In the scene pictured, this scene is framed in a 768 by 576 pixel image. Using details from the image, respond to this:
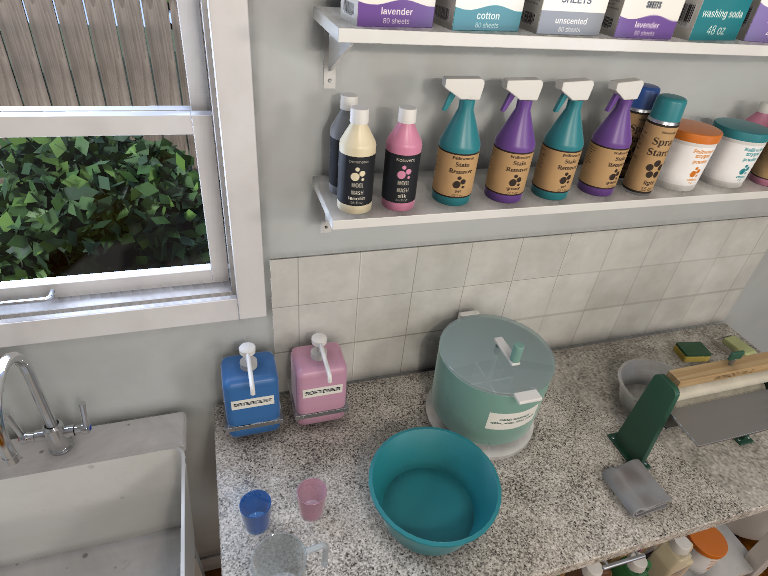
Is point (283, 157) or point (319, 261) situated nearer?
point (283, 157)

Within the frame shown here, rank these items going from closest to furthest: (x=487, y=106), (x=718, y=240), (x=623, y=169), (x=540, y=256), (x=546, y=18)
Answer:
1. (x=546, y=18)
2. (x=487, y=106)
3. (x=623, y=169)
4. (x=540, y=256)
5. (x=718, y=240)

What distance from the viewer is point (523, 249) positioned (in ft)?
4.556

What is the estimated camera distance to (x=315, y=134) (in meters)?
1.041

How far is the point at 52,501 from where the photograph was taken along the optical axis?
48.62 inches

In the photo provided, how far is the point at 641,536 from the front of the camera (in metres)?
1.177

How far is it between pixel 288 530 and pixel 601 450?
831 millimetres

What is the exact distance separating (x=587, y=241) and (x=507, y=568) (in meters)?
0.865

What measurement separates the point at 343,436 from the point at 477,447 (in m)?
0.348

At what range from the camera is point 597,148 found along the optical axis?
3.554ft

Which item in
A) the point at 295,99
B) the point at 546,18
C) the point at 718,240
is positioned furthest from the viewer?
the point at 718,240

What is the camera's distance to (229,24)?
0.868 metres

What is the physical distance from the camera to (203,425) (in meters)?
1.430

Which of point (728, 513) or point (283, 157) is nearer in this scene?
point (283, 157)

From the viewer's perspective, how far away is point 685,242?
157.1 centimetres

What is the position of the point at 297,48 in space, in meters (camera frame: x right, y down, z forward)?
(-0.158, -0.438, 0.938)

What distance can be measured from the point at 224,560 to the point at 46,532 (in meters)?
0.566

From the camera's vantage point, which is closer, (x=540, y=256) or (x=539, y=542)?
(x=539, y=542)

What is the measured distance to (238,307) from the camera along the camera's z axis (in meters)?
1.213

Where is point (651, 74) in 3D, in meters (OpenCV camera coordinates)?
(0.621, -0.496, 1.192)

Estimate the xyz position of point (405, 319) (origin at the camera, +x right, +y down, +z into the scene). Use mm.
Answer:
(59, 87, 1412)

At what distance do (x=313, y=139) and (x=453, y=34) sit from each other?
361 millimetres

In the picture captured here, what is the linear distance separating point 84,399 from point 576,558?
3.955ft
